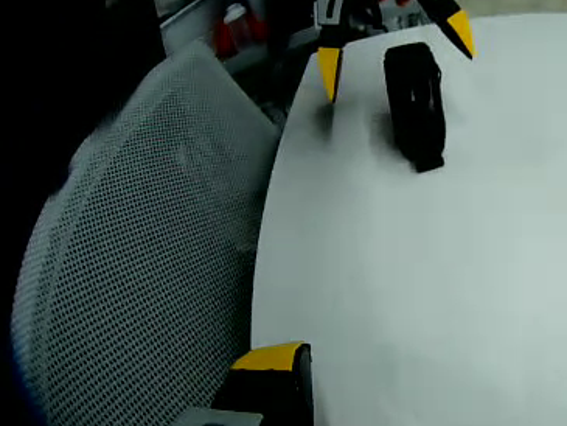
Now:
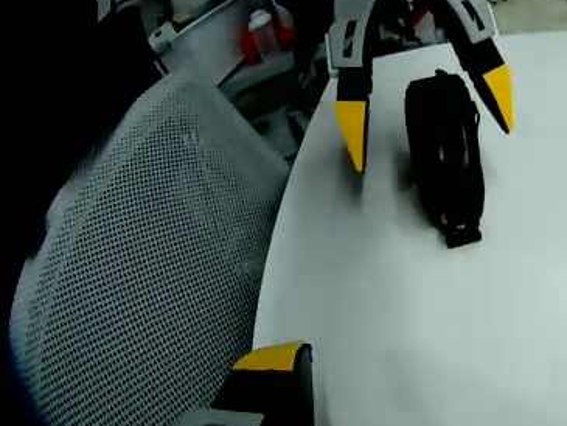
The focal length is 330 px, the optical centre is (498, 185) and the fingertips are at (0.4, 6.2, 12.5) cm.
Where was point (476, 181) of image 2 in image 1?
[439, 123]
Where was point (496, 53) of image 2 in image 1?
[455, 4]
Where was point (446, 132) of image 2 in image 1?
[418, 84]
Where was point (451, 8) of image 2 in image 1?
out of view
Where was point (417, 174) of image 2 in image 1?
[392, 118]
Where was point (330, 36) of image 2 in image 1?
[317, 3]
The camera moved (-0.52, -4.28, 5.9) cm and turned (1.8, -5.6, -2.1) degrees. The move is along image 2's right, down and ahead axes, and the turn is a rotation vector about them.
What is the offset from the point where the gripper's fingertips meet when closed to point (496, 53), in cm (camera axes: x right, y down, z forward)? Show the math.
In image 1: (455, 4)
Lens distortion: too large to triangulate
Depth by eye ≈ 21.6 cm
Right of the camera ≈ -0.2 cm
Down from the camera ≈ -9.2 cm
Offset = (right, down, depth) − fingertips = (-0.2, -9.2, 21.6) − (0.4, 6.2, 12.5) = (-0.6, -15.4, 9.1) cm
Is that point where the fingertips would close? no
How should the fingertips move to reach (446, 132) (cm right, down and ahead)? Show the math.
In image 1: (418, 84)
Lens distortion: too large to triangulate
Depth by eye ≈ 20.7 cm
Right of the camera = (x − centre x) × depth / focal length = (446 − 498) × 20.7 / 330 = -3.3 cm
Down from the camera = (y − centre y) × depth / focal length = (132 − 185) × 20.7 / 330 = -3.3 cm
Offset = (right, down, depth) − fingertips = (-3.3, -3.3, 20.7) − (0.4, 6.2, 12.5) = (-3.7, -9.5, 8.2) cm
Is that point where the fingertips would close? no
